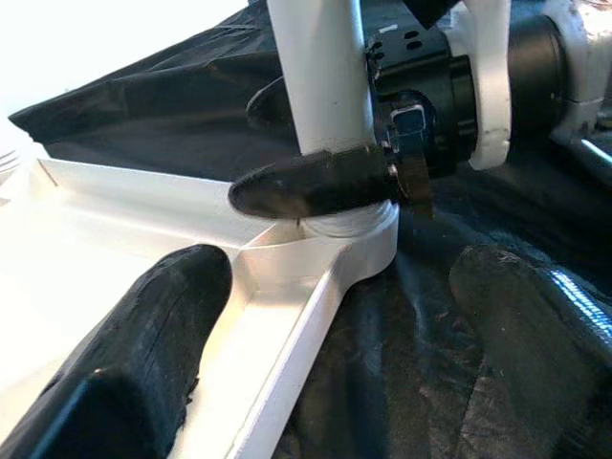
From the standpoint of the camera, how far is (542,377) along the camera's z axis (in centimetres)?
7.0

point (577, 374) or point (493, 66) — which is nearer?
point (577, 374)

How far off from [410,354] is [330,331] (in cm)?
4.0

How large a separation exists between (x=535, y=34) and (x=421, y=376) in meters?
0.14

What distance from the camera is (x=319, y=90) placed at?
0.17 m

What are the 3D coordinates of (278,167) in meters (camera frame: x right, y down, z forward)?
(-0.013, -0.024, 0.160)

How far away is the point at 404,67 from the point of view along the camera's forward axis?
14.3 centimetres

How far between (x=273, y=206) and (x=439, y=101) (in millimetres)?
76

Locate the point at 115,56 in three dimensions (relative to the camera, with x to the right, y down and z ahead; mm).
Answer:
(-290, -250, 576)

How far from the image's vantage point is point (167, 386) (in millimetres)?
67

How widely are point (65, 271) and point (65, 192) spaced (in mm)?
95

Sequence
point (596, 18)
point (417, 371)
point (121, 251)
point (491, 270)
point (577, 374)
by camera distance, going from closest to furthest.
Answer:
point (577, 374) < point (491, 270) < point (596, 18) < point (417, 371) < point (121, 251)

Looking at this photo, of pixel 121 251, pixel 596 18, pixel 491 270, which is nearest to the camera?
pixel 491 270

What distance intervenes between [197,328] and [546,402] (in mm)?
67

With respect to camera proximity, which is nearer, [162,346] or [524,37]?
[162,346]

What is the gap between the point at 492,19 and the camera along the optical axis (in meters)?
0.12

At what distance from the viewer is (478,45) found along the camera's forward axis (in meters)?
0.13

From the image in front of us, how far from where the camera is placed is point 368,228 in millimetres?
197

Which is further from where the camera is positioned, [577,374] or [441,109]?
[441,109]

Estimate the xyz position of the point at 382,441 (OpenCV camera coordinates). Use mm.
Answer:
(28, 85, 154)

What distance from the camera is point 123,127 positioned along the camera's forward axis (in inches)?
16.97

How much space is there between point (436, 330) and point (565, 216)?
0.357 feet

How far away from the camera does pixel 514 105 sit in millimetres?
143
